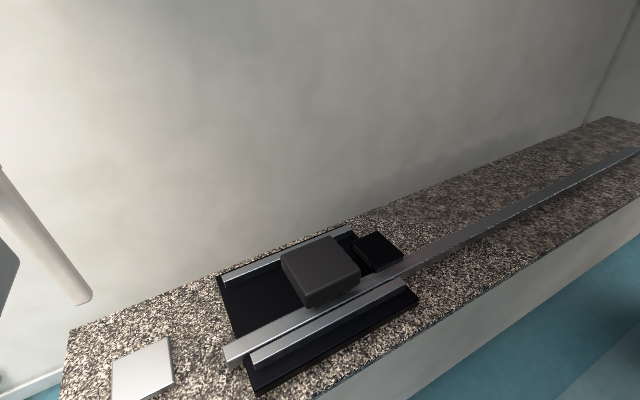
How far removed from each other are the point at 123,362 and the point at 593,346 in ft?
9.001

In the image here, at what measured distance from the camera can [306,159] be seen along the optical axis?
211.8 centimetres

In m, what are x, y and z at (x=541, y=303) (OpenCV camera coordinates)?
(1.675, 0.782, 2.308)

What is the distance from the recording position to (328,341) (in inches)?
48.07

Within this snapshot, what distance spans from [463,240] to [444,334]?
0.487 meters

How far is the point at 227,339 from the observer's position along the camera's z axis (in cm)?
131.5

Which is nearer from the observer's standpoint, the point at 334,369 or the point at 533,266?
the point at 334,369

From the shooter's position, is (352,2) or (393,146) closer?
(352,2)

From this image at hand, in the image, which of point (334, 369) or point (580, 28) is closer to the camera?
point (334, 369)

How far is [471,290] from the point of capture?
1.453 m

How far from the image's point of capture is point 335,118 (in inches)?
81.40

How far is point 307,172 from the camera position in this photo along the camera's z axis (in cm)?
217.7

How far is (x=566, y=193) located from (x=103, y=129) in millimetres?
2761

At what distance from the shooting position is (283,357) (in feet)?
3.865

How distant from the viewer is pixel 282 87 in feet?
5.857

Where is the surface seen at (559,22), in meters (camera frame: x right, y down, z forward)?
(2.123, -1.574, 2.706)

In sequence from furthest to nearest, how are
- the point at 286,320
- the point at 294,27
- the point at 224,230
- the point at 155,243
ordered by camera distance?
the point at 224,230
the point at 155,243
the point at 294,27
the point at 286,320

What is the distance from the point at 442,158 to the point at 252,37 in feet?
6.621

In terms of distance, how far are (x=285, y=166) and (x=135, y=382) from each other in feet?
4.499

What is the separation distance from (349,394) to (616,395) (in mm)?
1704

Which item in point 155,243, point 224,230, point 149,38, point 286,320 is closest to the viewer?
point 286,320

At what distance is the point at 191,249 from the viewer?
2.027 m

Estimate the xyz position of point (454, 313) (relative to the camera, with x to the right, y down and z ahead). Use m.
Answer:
(0.636, 0.536, 1.443)
